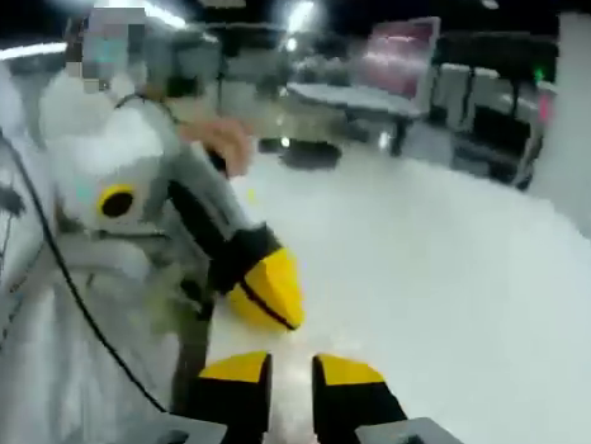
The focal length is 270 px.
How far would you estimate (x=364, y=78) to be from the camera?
2.452ft

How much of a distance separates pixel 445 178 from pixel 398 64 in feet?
1.036

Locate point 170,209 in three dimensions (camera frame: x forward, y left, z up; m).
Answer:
(0.160, 0.080, 0.008)

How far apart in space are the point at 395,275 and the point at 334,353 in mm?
115

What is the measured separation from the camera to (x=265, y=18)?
315.1 centimetres

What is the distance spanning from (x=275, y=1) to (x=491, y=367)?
441.4cm

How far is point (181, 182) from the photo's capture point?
14.2 centimetres

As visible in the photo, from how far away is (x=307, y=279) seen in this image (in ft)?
0.747

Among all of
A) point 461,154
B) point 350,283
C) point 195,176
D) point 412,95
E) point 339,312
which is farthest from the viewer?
point 461,154

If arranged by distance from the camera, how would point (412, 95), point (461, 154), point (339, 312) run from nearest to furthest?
point (339, 312)
point (412, 95)
point (461, 154)

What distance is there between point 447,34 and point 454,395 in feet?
15.450

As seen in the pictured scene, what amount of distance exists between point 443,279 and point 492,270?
0.354 feet

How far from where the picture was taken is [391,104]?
542 mm

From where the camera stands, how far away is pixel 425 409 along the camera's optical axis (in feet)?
0.436

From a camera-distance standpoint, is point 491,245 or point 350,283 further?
point 491,245

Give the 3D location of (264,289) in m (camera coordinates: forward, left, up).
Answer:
(0.136, 0.016, -0.035)

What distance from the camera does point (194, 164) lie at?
134 millimetres

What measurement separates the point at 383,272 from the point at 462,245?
165 mm

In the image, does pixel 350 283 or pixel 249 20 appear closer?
pixel 350 283

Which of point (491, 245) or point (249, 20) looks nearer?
point (491, 245)

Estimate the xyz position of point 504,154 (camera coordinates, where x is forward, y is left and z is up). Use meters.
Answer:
(1.908, -1.976, 0.654)

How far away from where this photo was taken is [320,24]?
317.0 centimetres

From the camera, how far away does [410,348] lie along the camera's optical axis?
0.178 meters
